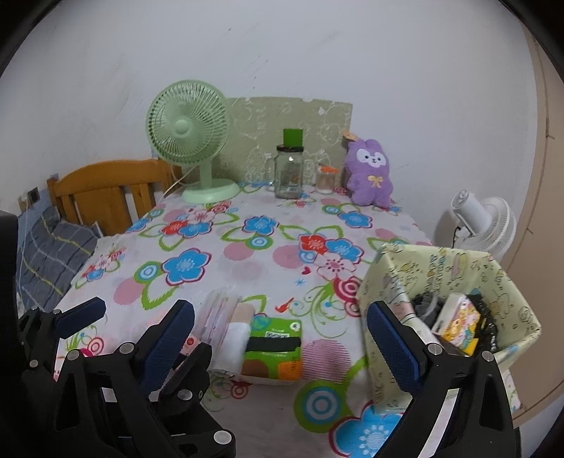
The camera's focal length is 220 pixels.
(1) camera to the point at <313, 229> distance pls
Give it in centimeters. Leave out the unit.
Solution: 43.4
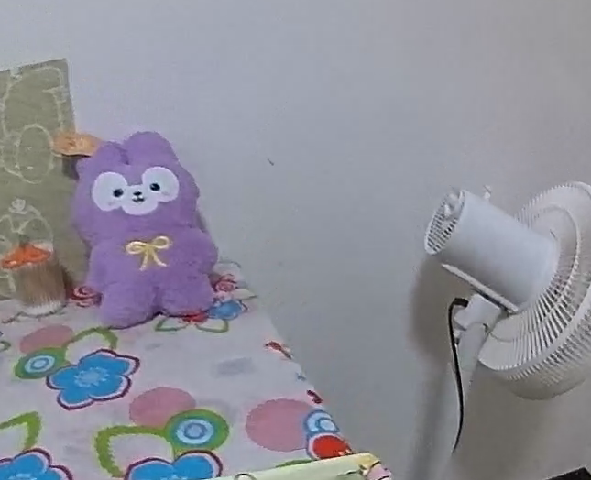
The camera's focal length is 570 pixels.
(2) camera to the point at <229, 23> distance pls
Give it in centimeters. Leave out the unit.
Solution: 64.6
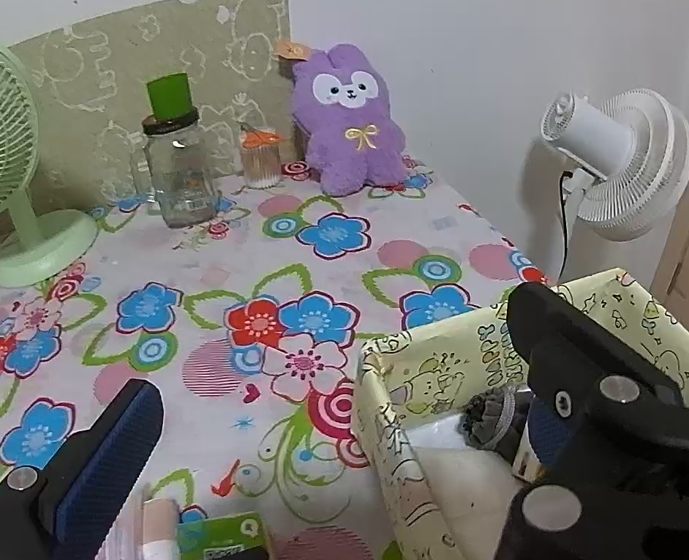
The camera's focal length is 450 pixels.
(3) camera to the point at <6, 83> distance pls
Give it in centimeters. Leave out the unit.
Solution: 32.2
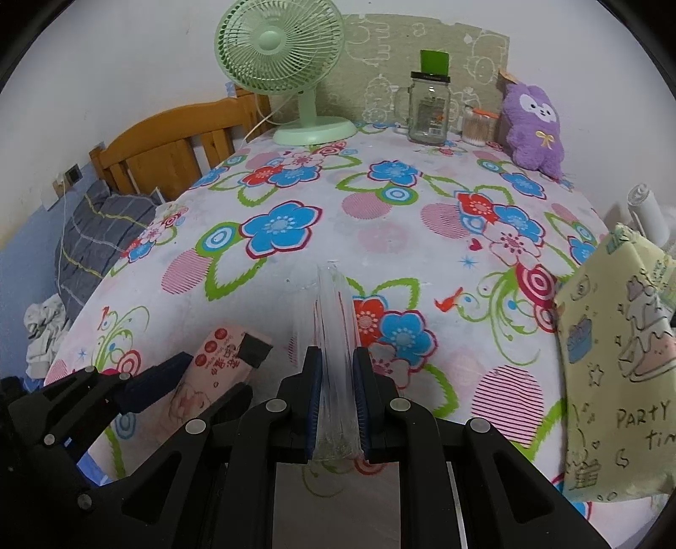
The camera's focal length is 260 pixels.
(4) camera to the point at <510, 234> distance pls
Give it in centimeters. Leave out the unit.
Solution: 22.8
